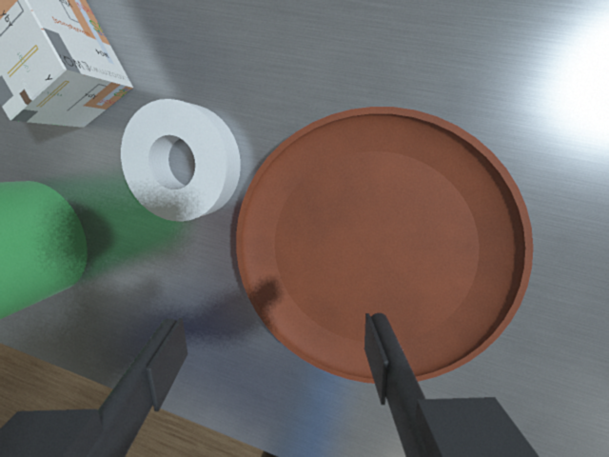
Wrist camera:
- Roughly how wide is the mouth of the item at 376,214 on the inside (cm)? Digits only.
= 16
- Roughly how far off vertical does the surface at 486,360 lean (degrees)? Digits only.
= 90
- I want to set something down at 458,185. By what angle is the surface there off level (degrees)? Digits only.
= 13
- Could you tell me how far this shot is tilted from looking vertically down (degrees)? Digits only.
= 19
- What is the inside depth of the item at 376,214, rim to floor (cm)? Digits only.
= 1
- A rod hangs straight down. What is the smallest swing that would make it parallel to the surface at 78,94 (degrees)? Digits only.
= 0
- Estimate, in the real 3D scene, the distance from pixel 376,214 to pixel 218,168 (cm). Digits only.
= 9
